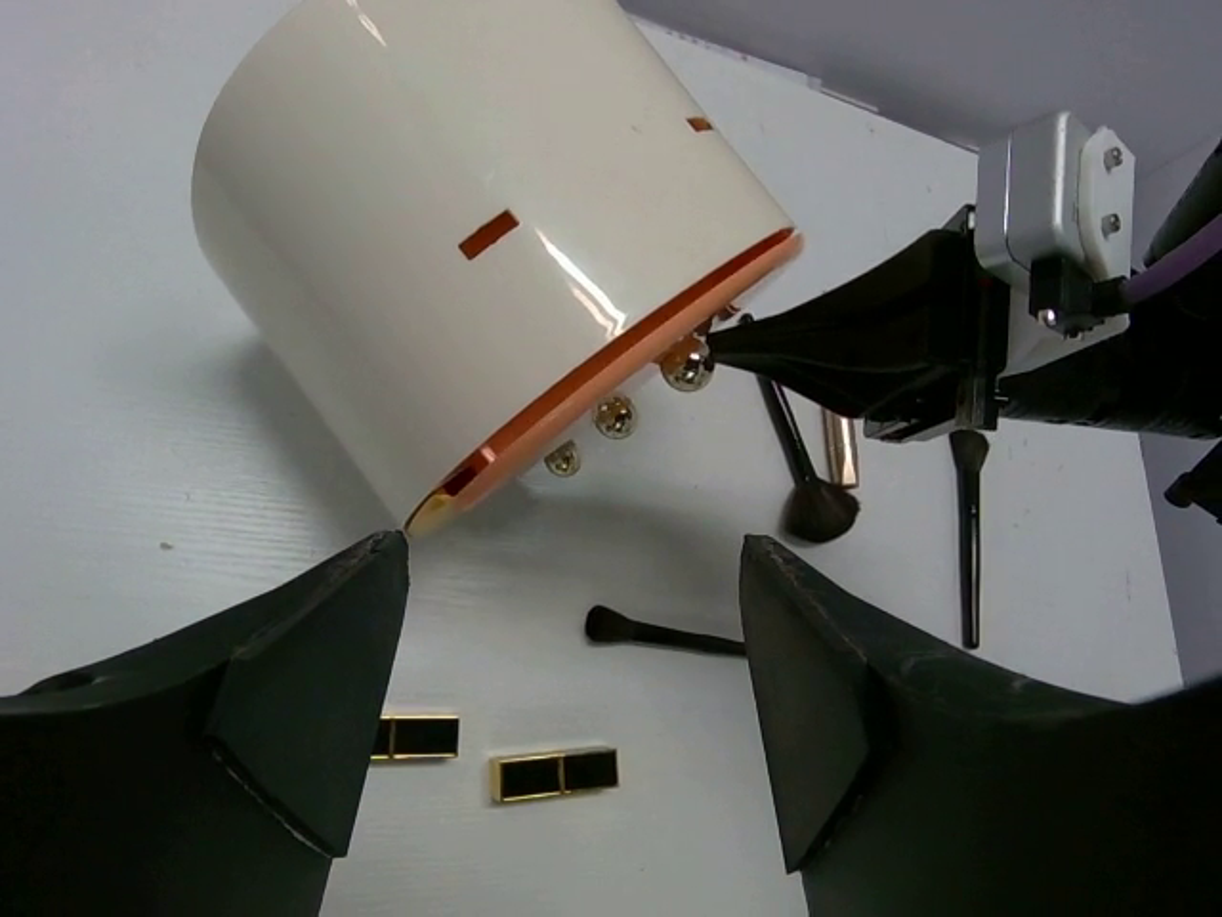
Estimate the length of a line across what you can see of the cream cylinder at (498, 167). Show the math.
Actual size ~ 21.4 cm
Edge pixels: (272, 348), (650, 47)
Apparent size = sqrt((650 - 272)**2 + (348 - 47)**2) = 483 px
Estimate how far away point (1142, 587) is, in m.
0.703
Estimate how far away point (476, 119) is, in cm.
26.7
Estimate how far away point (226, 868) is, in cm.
8.1
